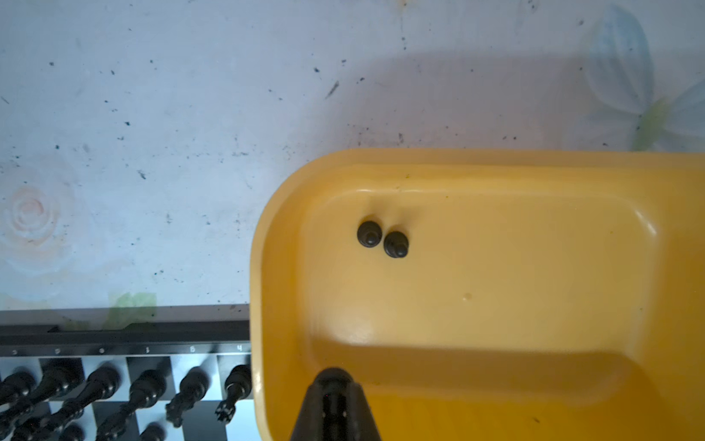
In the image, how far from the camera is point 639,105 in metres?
0.183

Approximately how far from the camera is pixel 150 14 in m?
0.171

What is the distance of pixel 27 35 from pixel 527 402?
0.390 metres

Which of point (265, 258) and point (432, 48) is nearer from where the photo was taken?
point (265, 258)

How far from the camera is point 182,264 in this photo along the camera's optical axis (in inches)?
7.49

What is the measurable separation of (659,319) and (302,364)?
0.223 m

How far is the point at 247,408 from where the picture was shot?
187 mm

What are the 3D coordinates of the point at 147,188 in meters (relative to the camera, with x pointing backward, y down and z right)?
(-0.183, -0.020, -0.136)

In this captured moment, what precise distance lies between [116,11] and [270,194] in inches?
5.34

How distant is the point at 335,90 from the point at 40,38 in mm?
185

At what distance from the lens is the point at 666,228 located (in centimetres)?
18.1

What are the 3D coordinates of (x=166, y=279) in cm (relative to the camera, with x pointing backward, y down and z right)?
(-19.1, 3.9, -13.0)

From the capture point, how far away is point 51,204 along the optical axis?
0.603ft

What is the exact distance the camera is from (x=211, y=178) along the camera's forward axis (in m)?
0.183

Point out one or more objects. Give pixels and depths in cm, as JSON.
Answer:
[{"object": "black pawn", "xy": [334, 408], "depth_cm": 8.5}, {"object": "yellow tray", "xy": [262, 275], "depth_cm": 12.4}]

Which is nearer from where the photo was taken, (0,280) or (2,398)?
(2,398)

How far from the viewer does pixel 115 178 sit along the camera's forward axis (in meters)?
0.182

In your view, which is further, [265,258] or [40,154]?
[40,154]
